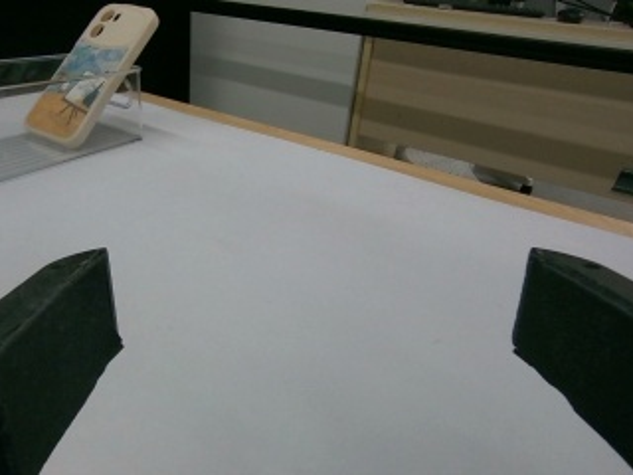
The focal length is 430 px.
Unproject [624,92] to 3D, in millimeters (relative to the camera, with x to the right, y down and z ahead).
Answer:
(798, -380, 1196)

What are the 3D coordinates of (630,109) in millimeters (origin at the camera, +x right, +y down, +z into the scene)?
(820, -336, 1207)

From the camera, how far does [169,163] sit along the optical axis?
40.2 centimetres

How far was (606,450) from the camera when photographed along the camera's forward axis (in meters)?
0.193

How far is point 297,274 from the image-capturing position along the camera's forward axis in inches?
10.78

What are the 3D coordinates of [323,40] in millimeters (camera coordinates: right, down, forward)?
(21, -670, 1467)

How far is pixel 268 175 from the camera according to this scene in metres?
0.405

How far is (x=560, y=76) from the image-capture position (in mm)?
1244

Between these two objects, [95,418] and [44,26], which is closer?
[95,418]

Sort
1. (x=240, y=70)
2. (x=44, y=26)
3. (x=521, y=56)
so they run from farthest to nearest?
(x=240, y=70), (x=44, y=26), (x=521, y=56)

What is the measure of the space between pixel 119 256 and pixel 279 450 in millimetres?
165

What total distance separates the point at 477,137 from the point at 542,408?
1.336 meters

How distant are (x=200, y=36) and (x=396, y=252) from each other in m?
1.672

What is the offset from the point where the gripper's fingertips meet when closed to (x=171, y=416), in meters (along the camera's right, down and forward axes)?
(-0.059, 0.069, 0.063)

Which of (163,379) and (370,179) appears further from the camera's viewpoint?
(370,179)

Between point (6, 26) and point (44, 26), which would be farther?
point (44, 26)

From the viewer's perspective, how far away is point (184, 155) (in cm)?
42.6

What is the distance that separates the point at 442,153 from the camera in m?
1.492

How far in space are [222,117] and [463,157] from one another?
108.1cm

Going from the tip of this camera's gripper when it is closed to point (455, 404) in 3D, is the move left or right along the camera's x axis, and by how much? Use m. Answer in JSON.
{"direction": "right", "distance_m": 0.065}

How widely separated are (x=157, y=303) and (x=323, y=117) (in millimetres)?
1425

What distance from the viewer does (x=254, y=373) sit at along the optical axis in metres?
0.201

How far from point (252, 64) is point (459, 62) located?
743mm

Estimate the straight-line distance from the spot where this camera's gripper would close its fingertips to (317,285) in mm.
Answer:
155

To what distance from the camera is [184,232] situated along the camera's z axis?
29.9 centimetres

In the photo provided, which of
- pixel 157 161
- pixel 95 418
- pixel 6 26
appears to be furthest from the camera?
pixel 6 26

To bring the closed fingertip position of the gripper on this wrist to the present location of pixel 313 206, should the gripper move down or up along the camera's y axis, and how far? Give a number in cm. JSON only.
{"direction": "up", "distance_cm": 3.2}
